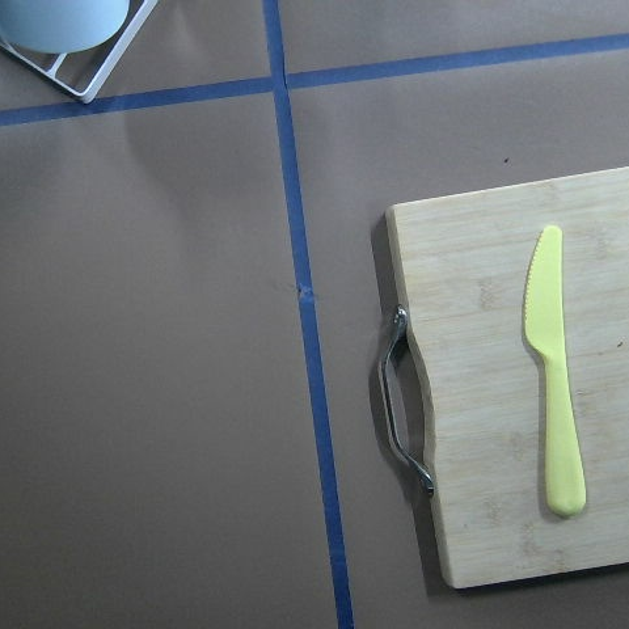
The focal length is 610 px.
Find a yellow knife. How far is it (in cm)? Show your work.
Location: (551, 380)
Edge pixels: (539, 235), (564, 516)
Apparent size = √((564 - 539)² + (516 - 235)²) = 282 px
True size ≈ 17.0 cm
Depth = focal length · true size / apparent size = 610 · 17.0 / 282 = 36.8 cm
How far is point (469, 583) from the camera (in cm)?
36.9
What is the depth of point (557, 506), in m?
0.36
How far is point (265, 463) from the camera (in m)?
0.39
